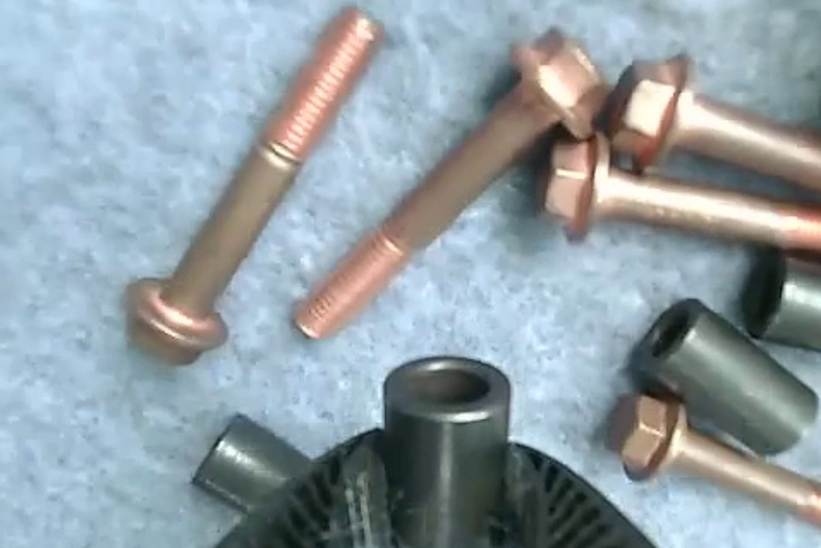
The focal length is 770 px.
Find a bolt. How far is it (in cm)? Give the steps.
Position in the image: (176, 322)
Opposite edges: (147, 352), (375, 50)
Size in pixels = sqrt((375 - 147)^2 + (352 - 50)^2) = 378 px
Real size: about 7.0 cm
Depth = focal length * real size / size in pixels = 770 * 7.0 / 378 = 14.3 cm
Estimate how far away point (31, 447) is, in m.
0.17
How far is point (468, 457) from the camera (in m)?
0.11
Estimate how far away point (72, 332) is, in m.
0.16
